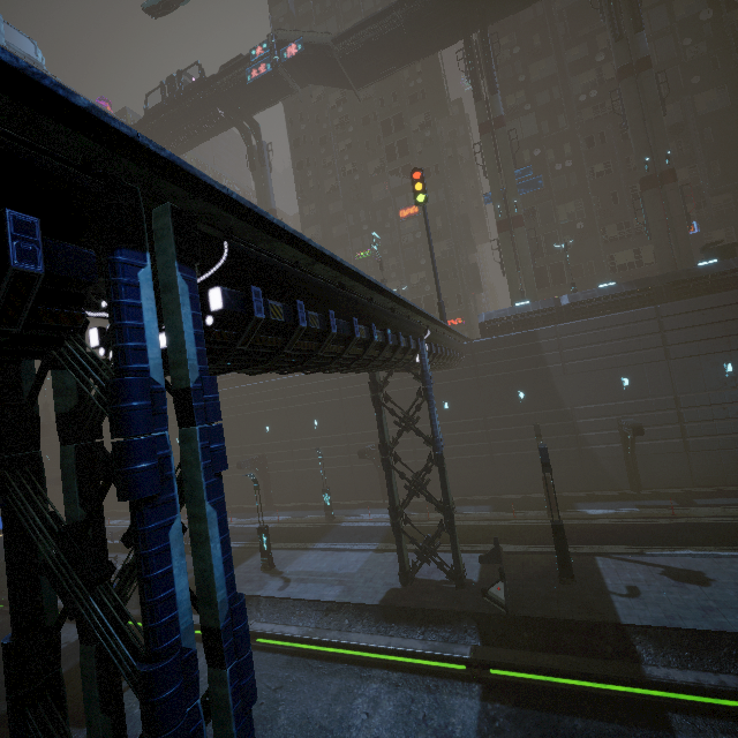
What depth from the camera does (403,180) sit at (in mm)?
41344

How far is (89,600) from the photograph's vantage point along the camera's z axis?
4.21 metres

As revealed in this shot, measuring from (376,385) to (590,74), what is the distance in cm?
4015

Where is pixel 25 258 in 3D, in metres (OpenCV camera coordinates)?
(-3.03, -0.97, 3.26)

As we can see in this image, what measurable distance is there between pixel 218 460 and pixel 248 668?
8.82 feet

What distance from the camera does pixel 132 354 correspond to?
4.12m

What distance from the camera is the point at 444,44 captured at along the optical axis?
32219 millimetres

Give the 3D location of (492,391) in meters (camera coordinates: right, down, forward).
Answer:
(9.53, 1.73, 28.36)

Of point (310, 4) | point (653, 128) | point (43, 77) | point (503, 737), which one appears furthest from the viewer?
point (310, 4)

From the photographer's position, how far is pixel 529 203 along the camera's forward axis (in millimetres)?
36125

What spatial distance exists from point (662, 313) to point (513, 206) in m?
14.4

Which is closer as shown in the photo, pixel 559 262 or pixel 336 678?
pixel 336 678

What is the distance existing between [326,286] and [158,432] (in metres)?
5.09

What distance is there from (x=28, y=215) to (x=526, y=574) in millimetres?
19826

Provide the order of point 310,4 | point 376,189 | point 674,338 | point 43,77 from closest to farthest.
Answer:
1. point 43,77
2. point 674,338
3. point 376,189
4. point 310,4

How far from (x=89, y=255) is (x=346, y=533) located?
24.6 m

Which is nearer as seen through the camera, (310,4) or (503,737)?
(503,737)

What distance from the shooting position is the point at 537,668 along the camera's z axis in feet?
39.0

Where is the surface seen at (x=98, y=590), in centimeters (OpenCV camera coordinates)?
(-317, 260, 432)

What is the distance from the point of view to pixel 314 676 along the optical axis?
45.8 ft

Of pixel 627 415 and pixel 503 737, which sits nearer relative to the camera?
pixel 503 737

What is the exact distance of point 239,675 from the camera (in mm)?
4672

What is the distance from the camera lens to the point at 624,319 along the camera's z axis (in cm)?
2497
